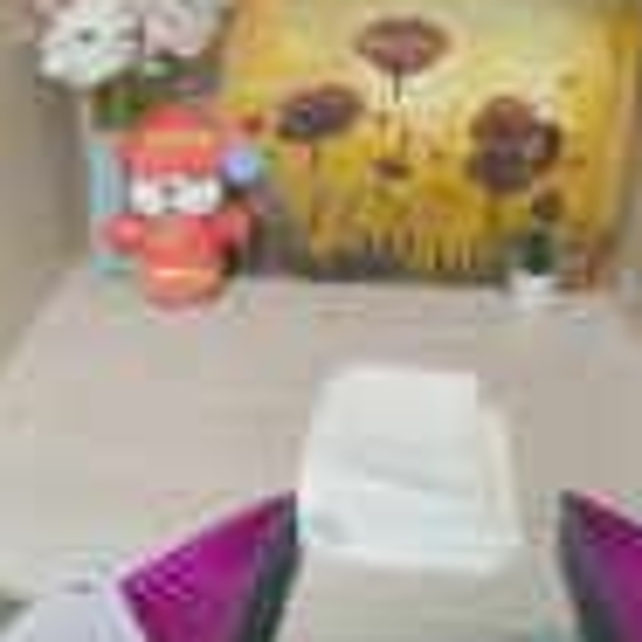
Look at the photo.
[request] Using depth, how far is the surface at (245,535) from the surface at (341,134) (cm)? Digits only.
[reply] 60.5
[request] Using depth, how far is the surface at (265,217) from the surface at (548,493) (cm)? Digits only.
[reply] 45.2
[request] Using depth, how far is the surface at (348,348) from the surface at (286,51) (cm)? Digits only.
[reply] 34.3
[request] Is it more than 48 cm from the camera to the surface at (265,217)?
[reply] yes
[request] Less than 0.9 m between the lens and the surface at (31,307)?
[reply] yes
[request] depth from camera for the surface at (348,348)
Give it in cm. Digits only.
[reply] 65.2
